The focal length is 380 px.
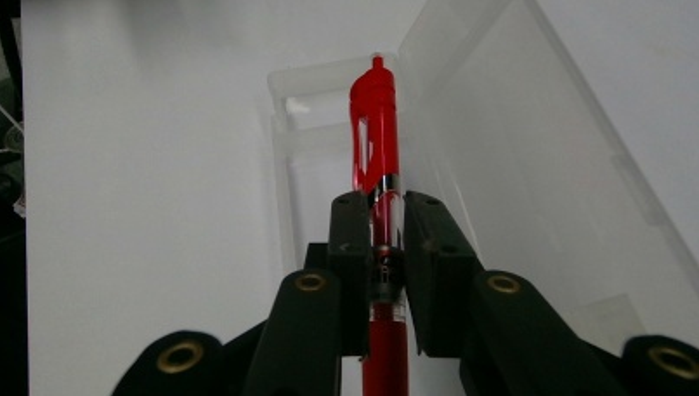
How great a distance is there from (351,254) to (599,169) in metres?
0.175

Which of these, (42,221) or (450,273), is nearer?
(450,273)

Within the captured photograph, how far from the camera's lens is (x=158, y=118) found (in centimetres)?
22.2

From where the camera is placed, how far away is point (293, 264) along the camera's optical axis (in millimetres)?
178

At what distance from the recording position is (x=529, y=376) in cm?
4.9

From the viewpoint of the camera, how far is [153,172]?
8.07 inches

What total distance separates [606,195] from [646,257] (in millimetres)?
33

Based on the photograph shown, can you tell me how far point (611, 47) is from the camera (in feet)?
0.744

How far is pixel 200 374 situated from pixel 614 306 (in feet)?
0.573

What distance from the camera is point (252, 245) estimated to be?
0.600 feet

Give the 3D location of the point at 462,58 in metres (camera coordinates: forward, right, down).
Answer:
(0.230, 0.069, -0.086)

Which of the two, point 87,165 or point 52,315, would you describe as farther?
point 87,165

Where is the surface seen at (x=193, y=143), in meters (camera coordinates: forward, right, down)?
(0.212, -0.088, -0.031)

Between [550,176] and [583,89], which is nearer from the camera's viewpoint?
[550,176]

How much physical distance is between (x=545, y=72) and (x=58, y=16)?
0.336 metres

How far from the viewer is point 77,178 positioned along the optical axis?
20.6 cm

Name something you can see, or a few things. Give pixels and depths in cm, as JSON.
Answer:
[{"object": "red pen", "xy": [375, 134], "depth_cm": 10.4}]

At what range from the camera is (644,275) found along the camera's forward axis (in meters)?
0.167
